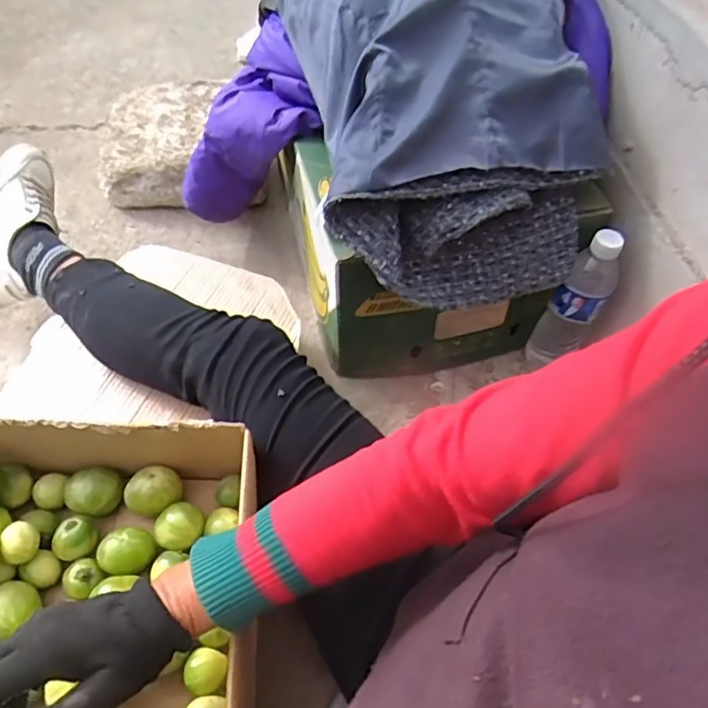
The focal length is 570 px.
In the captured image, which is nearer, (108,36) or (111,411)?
(111,411)

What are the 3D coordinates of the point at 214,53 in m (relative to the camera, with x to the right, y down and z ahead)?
(-0.310, -0.668, 1.263)

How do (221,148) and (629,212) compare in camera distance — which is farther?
(221,148)

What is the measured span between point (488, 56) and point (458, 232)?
0.19 m

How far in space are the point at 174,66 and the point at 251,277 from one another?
766 mm

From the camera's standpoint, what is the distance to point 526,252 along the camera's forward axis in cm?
63.9

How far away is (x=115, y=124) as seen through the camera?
3.200 feet

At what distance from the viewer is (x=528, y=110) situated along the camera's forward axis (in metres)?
0.58

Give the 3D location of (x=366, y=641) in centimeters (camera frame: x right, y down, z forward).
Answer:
(1.0, 21.7, 42.7)

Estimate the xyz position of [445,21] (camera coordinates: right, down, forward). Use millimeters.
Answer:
(93, -338, 577)

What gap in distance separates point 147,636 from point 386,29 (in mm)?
563

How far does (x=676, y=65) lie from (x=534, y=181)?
18.3 cm

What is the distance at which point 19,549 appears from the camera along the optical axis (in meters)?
0.47

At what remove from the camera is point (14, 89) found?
1.15m

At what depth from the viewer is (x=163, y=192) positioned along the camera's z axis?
37.28 inches

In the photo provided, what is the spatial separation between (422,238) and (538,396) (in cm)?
30.8

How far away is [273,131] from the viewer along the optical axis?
0.74 m

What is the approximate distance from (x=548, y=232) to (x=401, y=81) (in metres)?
0.23

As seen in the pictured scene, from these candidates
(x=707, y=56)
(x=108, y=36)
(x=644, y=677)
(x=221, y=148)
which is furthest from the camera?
(x=108, y=36)

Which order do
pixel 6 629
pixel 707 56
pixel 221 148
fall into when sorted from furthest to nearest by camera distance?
pixel 221 148 > pixel 707 56 > pixel 6 629

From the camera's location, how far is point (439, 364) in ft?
2.58

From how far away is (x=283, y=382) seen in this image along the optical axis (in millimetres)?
535
